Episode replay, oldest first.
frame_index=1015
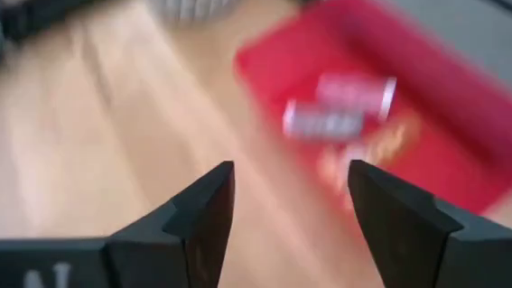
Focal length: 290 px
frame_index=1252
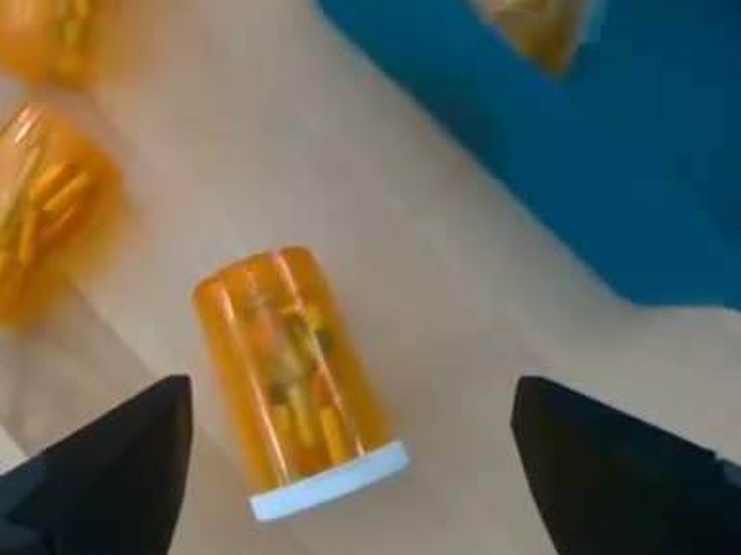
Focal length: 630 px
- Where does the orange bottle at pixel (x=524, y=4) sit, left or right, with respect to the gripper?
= right
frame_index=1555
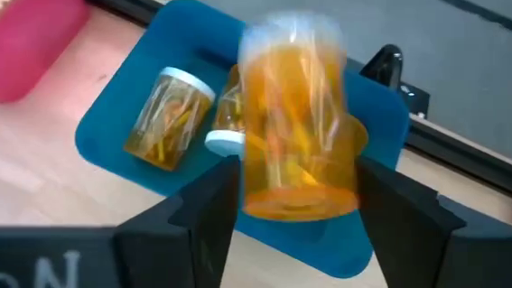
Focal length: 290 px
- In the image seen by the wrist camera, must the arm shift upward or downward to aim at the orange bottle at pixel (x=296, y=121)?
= up
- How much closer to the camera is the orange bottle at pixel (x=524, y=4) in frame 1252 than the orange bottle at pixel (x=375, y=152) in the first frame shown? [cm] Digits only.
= 3.8
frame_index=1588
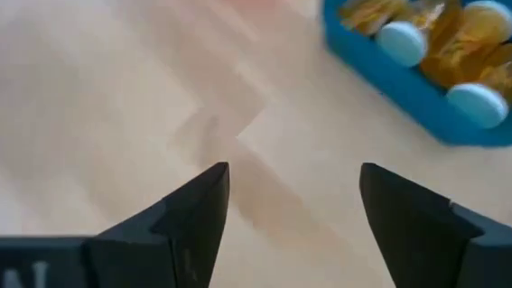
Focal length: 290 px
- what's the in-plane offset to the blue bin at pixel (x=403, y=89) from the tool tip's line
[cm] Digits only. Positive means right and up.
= 10.0, 0.0
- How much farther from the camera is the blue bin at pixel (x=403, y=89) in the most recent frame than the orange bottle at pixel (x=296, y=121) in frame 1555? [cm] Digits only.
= 14.3
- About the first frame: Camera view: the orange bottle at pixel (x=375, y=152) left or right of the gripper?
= right
